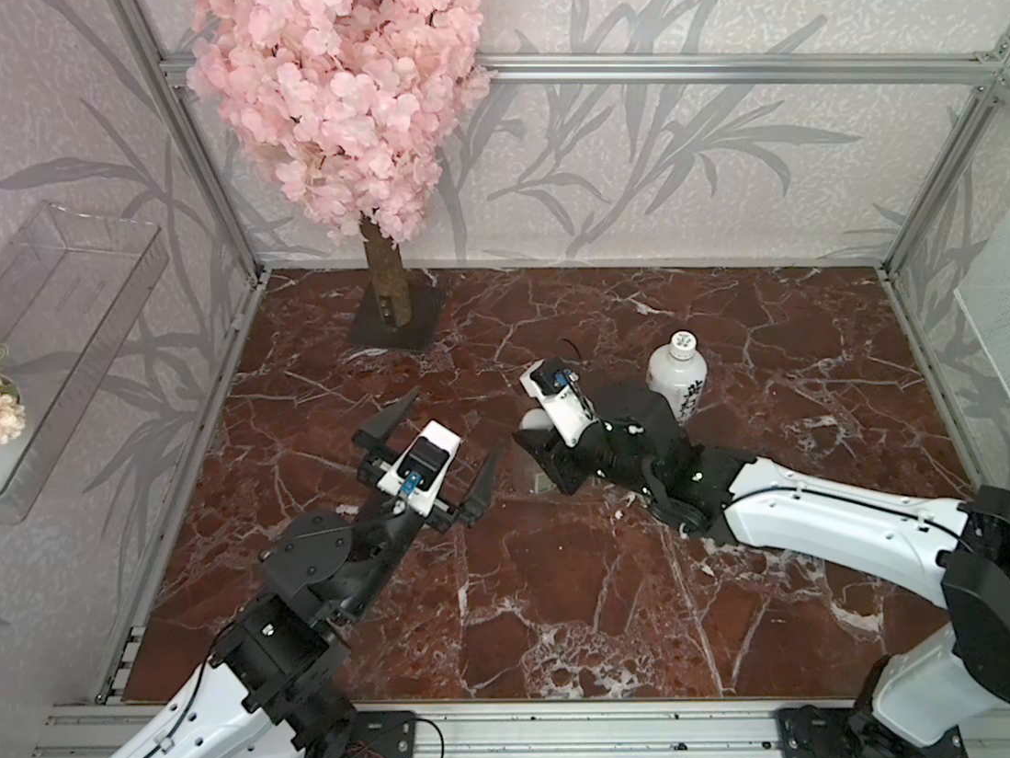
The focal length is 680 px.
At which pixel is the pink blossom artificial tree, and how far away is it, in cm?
(361, 90), 65.0 cm
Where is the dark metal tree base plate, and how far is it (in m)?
(369, 328), 1.136 m
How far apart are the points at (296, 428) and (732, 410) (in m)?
0.67
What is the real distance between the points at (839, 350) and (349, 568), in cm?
88.3
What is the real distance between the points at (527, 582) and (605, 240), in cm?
61.7
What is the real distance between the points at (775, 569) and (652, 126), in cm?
66.9
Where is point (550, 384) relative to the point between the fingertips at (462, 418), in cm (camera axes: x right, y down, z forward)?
8.8, -3.3, 0.9
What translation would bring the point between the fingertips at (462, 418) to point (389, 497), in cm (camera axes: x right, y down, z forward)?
-5.7, 6.1, -7.4
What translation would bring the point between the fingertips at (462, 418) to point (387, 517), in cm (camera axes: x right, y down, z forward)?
-5.6, 7.6, -8.4
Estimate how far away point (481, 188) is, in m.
1.15
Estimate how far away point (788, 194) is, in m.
1.17
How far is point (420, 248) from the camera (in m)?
1.25
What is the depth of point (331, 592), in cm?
52.4
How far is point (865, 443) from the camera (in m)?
1.00
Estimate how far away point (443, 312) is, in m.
1.17
